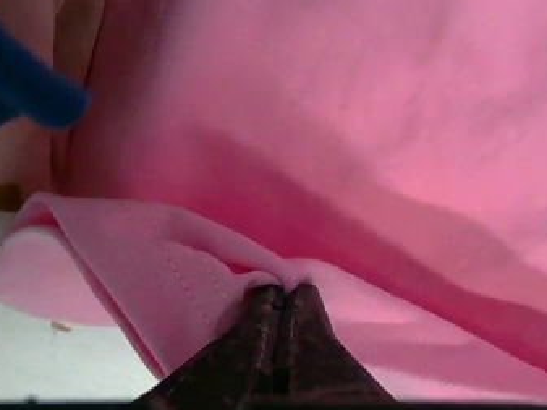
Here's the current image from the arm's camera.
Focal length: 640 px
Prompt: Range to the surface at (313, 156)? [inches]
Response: The range from the camera to the surface at (313, 156) is 7.4 in.

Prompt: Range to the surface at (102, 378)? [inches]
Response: The range from the camera to the surface at (102, 378) is 9.6 in.

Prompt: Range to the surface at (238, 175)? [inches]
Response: The range from the camera to the surface at (238, 175) is 7.6 in.

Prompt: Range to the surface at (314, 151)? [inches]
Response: The range from the camera to the surface at (314, 151) is 7.4 in.

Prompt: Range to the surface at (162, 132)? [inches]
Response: The range from the camera to the surface at (162, 132) is 7.3 in.

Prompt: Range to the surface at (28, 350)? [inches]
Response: The range from the camera to the surface at (28, 350) is 9.3 in.

